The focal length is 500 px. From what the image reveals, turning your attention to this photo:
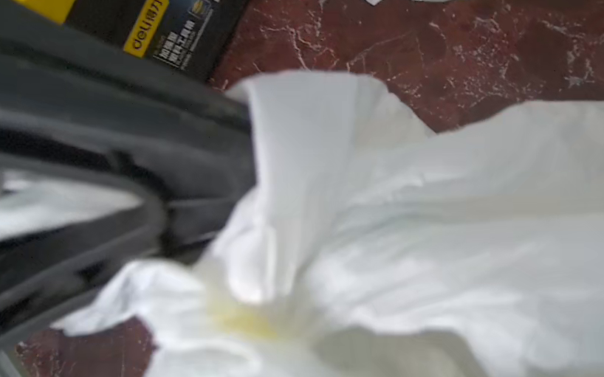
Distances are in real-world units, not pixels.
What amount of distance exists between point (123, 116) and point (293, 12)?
0.381 meters

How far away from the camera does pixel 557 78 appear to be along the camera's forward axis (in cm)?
27.3

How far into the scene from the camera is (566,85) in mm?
270

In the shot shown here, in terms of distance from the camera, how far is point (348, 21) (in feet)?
1.259

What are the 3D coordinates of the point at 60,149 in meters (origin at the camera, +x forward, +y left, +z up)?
(0.069, 0.028, 0.005)

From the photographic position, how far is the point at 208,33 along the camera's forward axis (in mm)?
445

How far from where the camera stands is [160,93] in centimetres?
6.8

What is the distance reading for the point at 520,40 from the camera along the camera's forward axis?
292 mm

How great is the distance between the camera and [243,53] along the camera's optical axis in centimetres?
45.2

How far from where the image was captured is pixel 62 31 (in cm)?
7.3

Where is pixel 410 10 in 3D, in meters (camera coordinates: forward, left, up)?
(0.349, -0.080, 0.121)

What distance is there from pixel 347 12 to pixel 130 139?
349 mm

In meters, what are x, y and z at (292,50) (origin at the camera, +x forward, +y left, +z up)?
(0.415, 0.005, 0.107)

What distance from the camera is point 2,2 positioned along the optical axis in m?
0.074

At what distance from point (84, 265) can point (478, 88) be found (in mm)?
279
